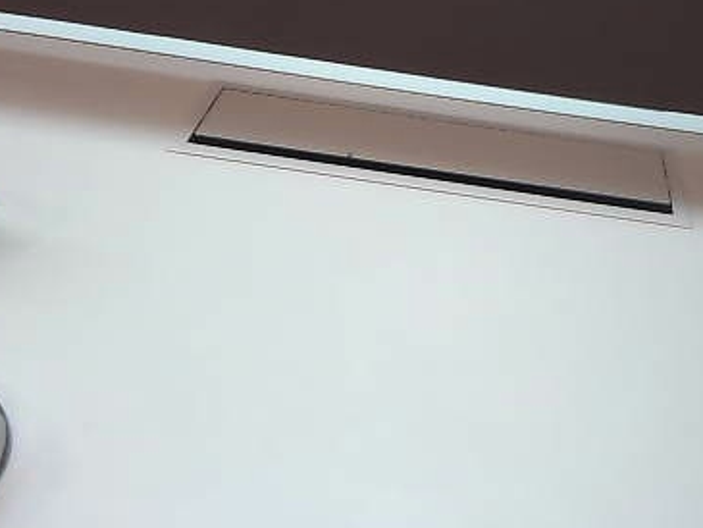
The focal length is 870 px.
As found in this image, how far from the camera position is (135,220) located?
1.971 ft

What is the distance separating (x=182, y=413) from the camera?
470 mm

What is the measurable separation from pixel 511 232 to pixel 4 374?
330 mm

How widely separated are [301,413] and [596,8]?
1.362ft

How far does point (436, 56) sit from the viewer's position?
736 mm

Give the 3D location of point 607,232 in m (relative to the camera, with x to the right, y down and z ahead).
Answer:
(0.185, -0.023, 0.619)

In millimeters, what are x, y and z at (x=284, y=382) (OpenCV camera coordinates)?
(-37, 65, 490)

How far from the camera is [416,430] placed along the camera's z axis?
0.47 metres

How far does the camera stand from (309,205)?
2.053ft

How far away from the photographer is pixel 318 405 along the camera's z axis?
47.6cm

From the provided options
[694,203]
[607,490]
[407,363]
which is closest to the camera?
[607,490]

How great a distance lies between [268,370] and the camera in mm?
496

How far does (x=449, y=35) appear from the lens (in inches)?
28.43

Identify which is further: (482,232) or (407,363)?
(482,232)

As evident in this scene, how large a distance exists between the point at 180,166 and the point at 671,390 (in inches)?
14.91

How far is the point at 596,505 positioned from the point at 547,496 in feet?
0.08

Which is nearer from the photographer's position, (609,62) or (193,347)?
(193,347)

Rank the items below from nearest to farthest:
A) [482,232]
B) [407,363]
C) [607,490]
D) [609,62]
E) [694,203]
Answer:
1. [607,490]
2. [407,363]
3. [482,232]
4. [694,203]
5. [609,62]

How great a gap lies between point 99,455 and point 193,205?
219mm

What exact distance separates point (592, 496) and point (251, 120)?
0.42 m

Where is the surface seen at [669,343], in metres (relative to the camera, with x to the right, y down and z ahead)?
(0.197, 0.050, 0.527)

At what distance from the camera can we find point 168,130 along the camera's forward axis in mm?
696

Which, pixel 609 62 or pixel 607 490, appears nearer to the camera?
pixel 607 490
